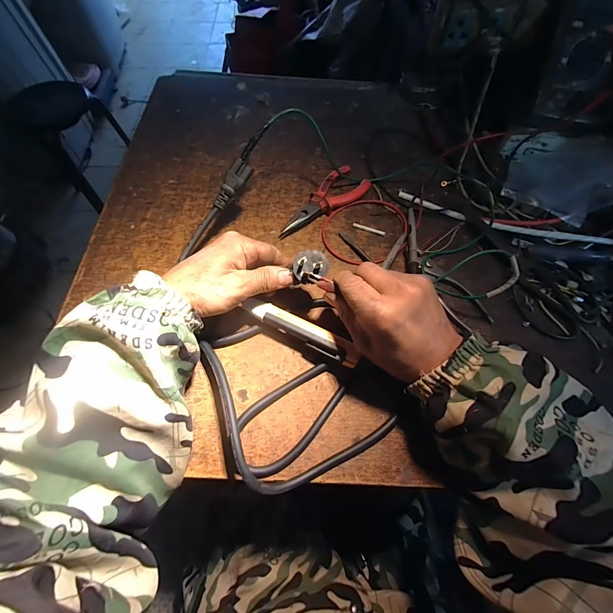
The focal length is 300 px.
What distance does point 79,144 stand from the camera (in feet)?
5.10

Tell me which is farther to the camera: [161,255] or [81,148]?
[81,148]

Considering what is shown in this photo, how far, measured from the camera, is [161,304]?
0.797 ft

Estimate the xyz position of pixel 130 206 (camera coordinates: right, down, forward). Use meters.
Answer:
(-0.230, -0.130, 0.391)

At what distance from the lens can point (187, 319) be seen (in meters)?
0.26

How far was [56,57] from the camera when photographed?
141.0 centimetres

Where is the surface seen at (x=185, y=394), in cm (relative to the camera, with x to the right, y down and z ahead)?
(-12.1, 8.7, 29.8)

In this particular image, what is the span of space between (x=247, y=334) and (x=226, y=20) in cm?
276.0

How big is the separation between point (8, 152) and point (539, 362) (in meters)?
1.86

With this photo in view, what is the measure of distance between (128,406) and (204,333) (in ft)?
0.42

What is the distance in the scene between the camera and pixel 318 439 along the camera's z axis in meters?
0.29

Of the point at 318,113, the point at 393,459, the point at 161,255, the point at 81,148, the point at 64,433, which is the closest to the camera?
the point at 64,433

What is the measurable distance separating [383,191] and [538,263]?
0.22m

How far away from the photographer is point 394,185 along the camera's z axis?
42.7 centimetres

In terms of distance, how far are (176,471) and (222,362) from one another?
0.10 metres

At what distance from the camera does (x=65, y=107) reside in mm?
1213

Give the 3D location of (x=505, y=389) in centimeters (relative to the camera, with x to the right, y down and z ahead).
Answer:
(14.7, 6.1, 22.1)

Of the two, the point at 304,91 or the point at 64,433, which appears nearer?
the point at 64,433

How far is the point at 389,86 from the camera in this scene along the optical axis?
21.30 inches

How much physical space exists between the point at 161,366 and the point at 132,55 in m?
2.60

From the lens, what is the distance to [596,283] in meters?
0.36

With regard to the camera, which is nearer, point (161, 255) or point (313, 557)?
point (161, 255)

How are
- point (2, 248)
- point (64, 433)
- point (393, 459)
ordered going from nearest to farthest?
point (64, 433)
point (393, 459)
point (2, 248)
